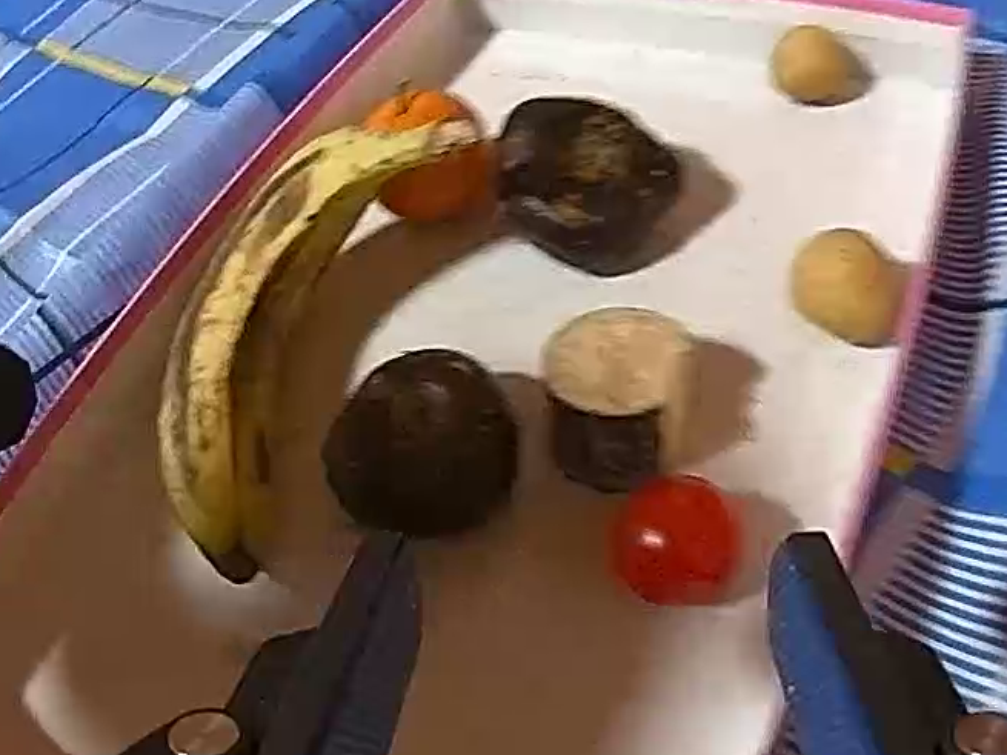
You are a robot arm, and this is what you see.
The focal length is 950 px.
Scanning the image right to left, which of the red tomato at (677, 537) or the spotted banana would the arm reach last?
Answer:
The spotted banana
If a robot used the spotted banana's position as its estimate of where the red tomato at (677, 537) is, which way would that estimate be off in the image, left or right?
Answer:
Left
